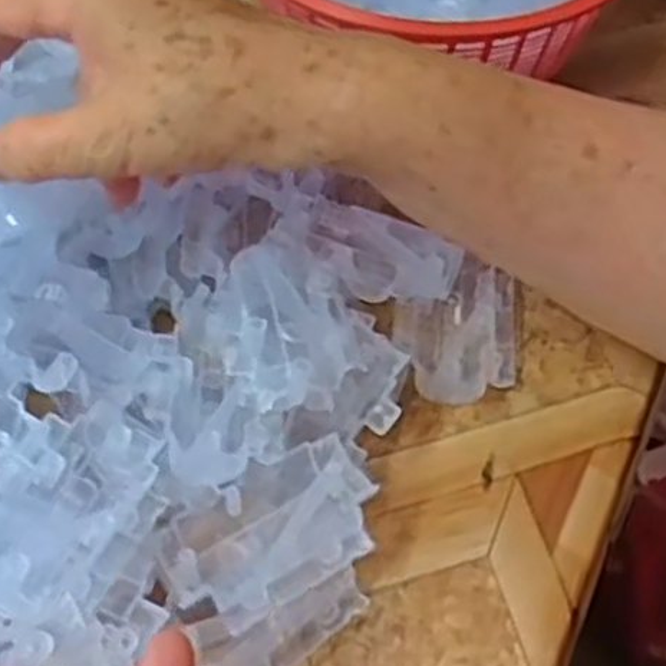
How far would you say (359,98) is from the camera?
303mm

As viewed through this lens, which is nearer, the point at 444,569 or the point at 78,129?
the point at 78,129

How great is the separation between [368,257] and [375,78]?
0.106 metres

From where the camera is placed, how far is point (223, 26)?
0.300m

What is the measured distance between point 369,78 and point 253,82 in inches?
1.39

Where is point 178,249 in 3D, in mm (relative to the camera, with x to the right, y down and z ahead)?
(-59, -33, 388)

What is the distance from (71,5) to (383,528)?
200 millimetres

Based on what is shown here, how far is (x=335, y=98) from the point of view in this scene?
0.993 ft

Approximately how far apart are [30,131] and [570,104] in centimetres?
17.1

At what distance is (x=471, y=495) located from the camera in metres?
0.364

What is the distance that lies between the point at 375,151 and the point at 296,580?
0.435ft

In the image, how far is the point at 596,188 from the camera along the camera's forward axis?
31.8 cm

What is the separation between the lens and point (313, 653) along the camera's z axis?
0.331 m

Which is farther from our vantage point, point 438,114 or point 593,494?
point 593,494

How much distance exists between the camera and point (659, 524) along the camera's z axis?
2.950 feet

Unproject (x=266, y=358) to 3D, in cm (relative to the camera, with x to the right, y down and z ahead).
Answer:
(-2.2, 0.7, 33.3)

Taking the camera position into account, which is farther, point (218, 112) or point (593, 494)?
point (593, 494)

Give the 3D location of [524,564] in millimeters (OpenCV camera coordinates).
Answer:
(60, 72, 349)

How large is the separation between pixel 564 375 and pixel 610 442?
30 mm

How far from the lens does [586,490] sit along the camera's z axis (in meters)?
0.366

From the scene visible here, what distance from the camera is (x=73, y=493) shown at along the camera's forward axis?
0.318 m
